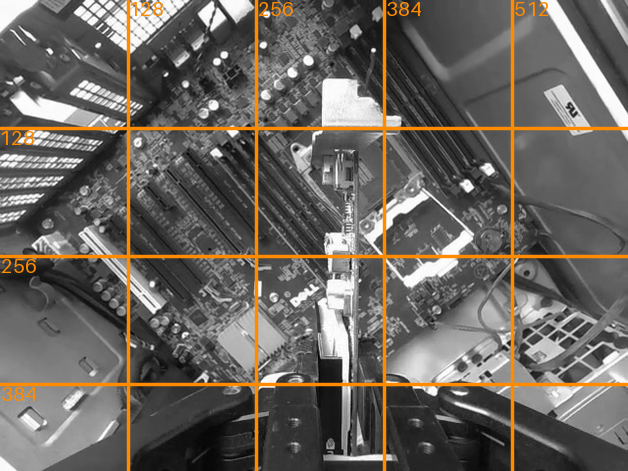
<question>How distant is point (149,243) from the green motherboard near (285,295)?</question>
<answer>4.7 inches.</answer>
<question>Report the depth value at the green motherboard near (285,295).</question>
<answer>12.9 inches.</answer>
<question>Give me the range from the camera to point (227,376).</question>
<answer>13.3 inches.</answer>
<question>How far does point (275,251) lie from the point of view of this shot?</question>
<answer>12.6 inches.</answer>
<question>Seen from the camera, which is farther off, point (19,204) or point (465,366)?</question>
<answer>Point (465,366).</answer>
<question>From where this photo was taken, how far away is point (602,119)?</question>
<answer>7.4 inches.</answer>
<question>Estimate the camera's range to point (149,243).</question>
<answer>12.4 inches.</answer>
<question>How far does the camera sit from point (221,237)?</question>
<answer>12.2 inches.</answer>
